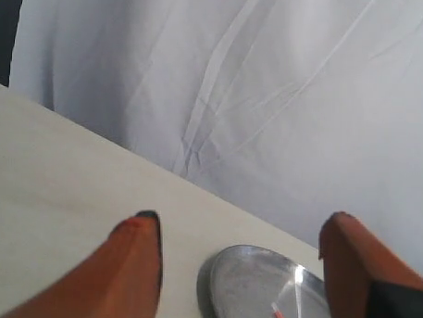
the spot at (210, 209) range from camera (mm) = 653
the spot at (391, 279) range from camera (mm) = 84
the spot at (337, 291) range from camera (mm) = 107
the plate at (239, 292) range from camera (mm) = 509
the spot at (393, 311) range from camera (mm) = 75
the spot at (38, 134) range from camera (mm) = 566
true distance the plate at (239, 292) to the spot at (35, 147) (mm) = 282
